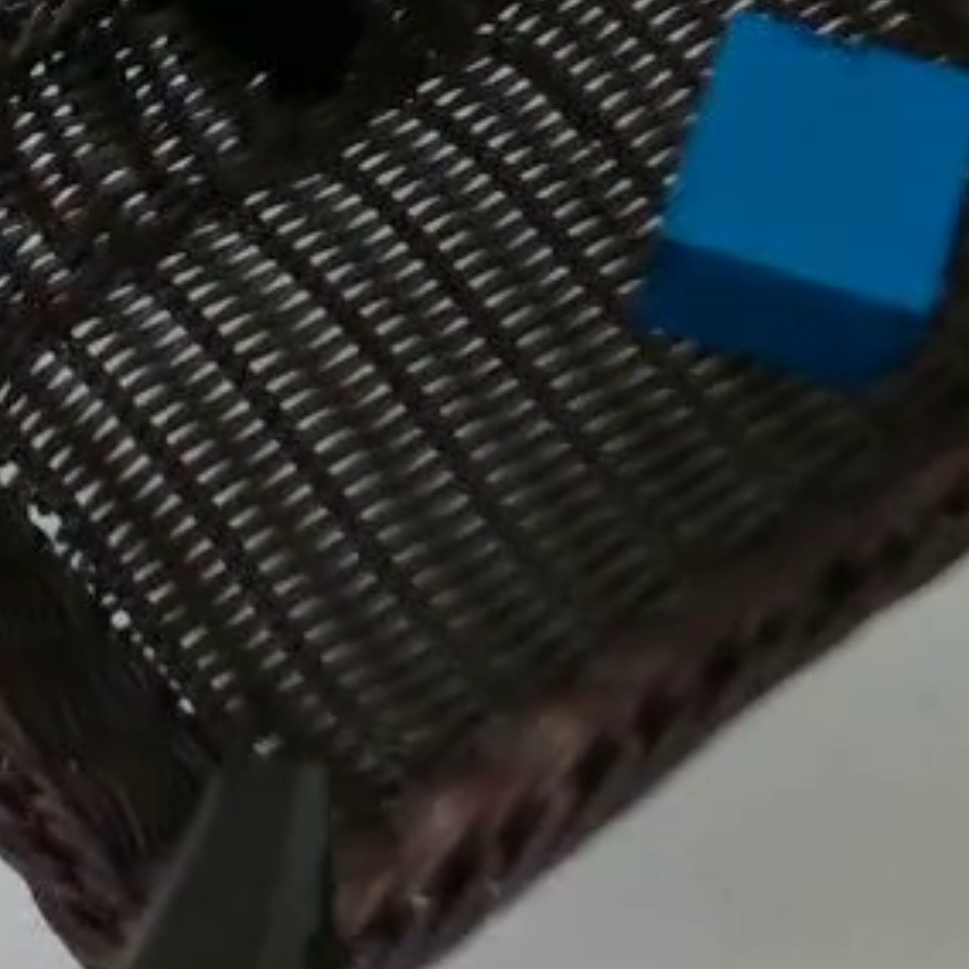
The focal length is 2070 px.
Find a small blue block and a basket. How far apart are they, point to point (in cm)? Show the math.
Small blue block: pixel (830, 158), depth ≈ 39.9 cm
Basket: pixel (203, 417), depth ≈ 50.6 cm
Difference in the image plane ≈ 13.6 cm
Depth difference = 50.6 - 39.9 = 10.7 cm
Distance = √(difference in the image plane² + depth difference²) = √(13.6² + 10.7²) = 17.3 cm
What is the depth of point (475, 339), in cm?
50.3
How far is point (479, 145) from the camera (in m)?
0.533
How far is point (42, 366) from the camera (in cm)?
52.1
